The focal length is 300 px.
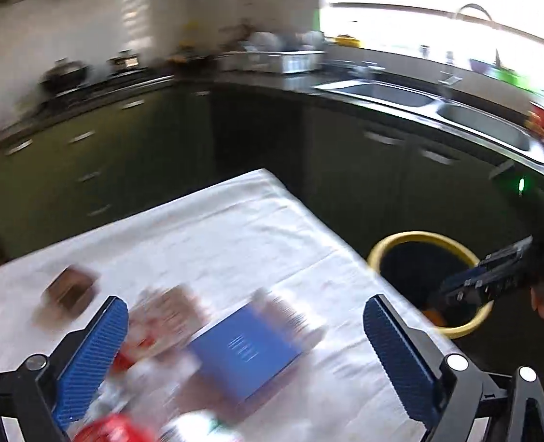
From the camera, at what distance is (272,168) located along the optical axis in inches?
49.69

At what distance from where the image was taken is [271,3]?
1.397 metres

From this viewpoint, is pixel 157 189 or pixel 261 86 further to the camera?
pixel 157 189

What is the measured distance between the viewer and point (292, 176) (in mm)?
1188

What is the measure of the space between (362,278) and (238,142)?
1091 millimetres

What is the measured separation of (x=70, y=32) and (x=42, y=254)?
1.701 meters

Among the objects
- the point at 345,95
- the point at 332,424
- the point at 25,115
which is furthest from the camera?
the point at 25,115

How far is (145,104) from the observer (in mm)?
1387

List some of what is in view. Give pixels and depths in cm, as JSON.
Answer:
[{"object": "worktop", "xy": [245, 239], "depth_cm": 46.2}]

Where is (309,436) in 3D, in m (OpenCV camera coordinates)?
(0.041, 0.203, 0.226)

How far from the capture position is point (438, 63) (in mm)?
997

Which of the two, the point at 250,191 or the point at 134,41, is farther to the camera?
the point at 134,41

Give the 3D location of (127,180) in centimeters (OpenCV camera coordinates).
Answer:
(-79.0, -22.7, 148.9)

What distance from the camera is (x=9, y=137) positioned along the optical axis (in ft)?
3.081

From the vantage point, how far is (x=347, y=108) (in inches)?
33.75

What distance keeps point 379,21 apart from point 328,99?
0.698m

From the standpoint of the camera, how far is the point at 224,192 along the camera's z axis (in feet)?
1.755

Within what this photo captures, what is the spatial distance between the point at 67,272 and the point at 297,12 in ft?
5.337
